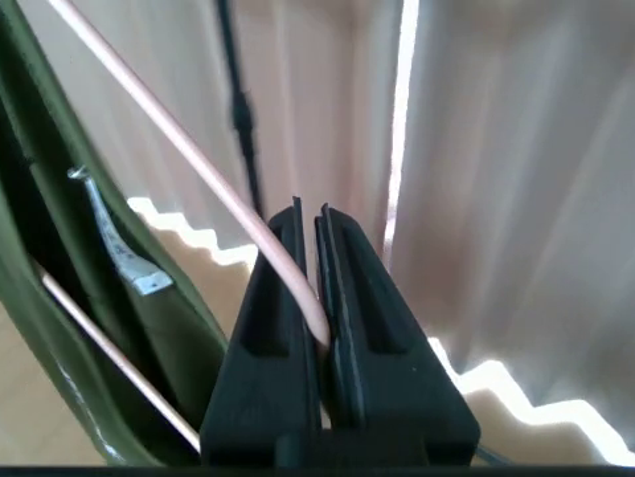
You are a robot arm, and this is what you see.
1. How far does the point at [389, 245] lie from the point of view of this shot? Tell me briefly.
The point at [389, 245] sits 37.7 in from the camera.
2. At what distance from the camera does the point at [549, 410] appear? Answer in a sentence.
The point at [549, 410] has a depth from the camera of 39.1 in.
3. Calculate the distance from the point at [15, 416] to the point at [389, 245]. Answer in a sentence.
Between the point at [15, 416] and the point at [389, 245], the distance is 43.5 in.
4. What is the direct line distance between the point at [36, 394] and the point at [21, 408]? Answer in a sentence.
The direct distance between the point at [36, 394] and the point at [21, 408] works out to 1.9 in.
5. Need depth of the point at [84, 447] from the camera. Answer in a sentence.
The range from the camera to the point at [84, 447] is 41.3 in.
